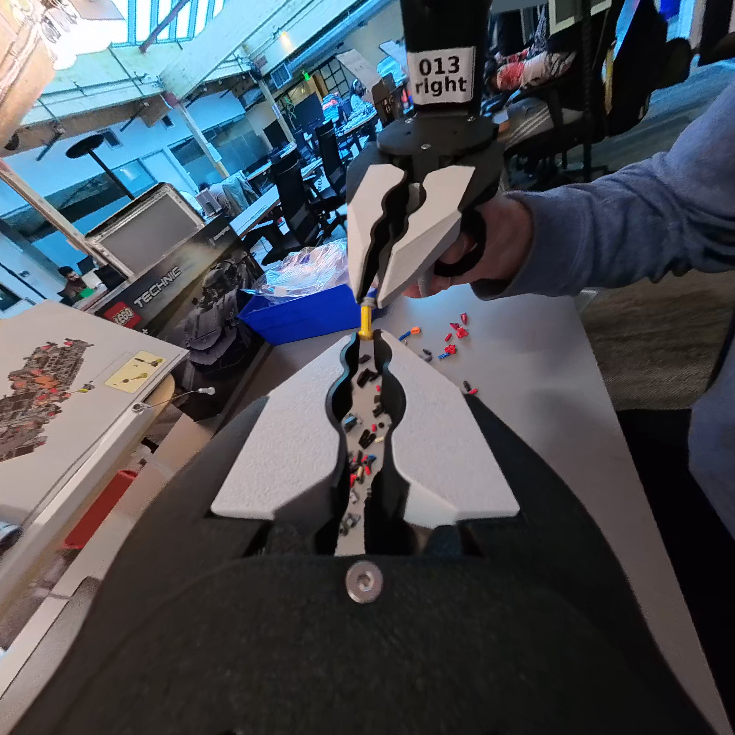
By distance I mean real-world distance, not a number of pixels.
Prompt: Checking: how far is the spot at (42, 516) from the spot at (121, 555)?
Response: roughly 33.3 centimetres

Prompt: How far into the scene is the spot at (722, 540), counting from the camera?
Response: Looks like 24.9 centimetres.

Prompt: Please determine whether the spot at (42, 516) is closer to the camera than the spot at (541, 166).
Response: yes

Prompt: Distance of the spot at (44, 116) from the lens?
Response: Looks like 478.8 centimetres.

Prompt: Would you say the spot at (175, 483) sits under 10 centimetres away from the camera?
Response: yes

Prompt: Compare the depth of the spot at (715, 9) and the spot at (121, 555); which is closer to the camera?
Response: Should be the spot at (121, 555).

Prompt: how far is the spot at (44, 116) from the spot at (541, 166) in real life
Response: It comes to 722.5 centimetres.

